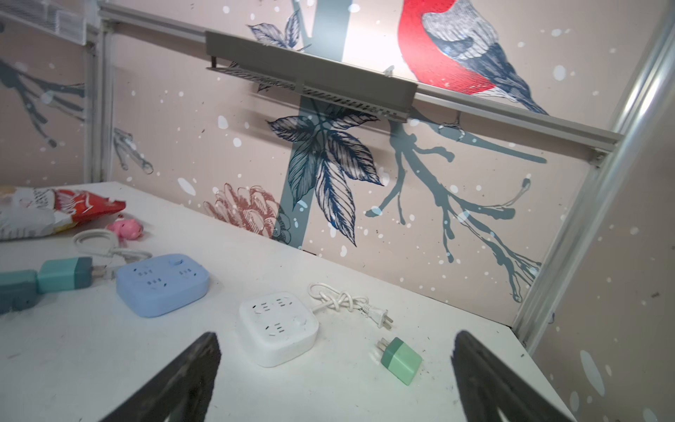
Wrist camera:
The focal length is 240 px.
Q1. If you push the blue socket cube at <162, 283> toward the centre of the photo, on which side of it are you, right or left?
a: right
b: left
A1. b: left

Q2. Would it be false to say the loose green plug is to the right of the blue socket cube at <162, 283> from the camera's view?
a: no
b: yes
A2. a: no

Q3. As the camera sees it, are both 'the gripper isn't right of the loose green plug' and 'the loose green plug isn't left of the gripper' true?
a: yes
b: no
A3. a: yes

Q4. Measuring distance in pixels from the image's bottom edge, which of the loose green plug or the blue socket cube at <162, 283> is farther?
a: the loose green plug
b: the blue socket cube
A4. b: the blue socket cube

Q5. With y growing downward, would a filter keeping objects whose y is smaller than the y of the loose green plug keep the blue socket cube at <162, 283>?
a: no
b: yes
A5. b: yes

